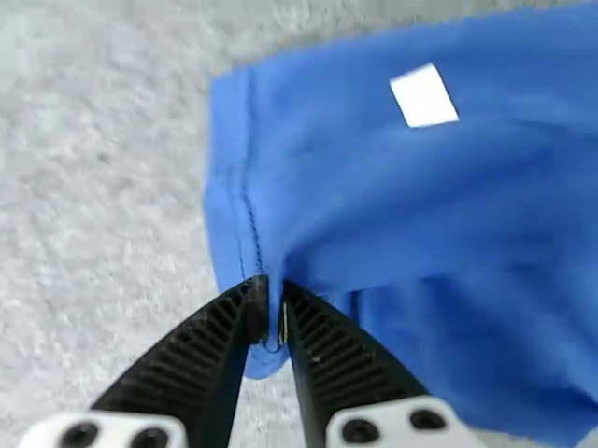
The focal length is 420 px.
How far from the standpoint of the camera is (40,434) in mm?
69

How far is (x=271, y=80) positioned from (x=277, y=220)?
0.175 feet

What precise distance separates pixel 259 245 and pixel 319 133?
0.161ft

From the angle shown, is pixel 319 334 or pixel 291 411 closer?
pixel 319 334

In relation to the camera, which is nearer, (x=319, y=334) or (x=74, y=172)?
(x=319, y=334)

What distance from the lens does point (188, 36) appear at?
0.166m

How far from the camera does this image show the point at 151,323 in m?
0.210

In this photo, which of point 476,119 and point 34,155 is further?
point 34,155

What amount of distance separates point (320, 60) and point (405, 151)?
0.047 metres

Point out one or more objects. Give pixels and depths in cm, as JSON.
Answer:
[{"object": "white tag", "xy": [423, 96], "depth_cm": 15.8}]

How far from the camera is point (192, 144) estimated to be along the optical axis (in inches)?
7.06

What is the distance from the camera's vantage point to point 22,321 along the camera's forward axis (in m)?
0.210

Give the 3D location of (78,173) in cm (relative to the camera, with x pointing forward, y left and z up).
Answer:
(18.4, 9.0, 2.0)

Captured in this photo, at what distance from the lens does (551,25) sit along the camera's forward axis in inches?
5.92

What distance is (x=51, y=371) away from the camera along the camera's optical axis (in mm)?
220

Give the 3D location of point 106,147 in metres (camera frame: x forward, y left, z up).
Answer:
(0.180, 0.076, 0.031)

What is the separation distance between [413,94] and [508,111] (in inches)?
1.36

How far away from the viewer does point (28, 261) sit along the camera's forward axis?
0.198 meters
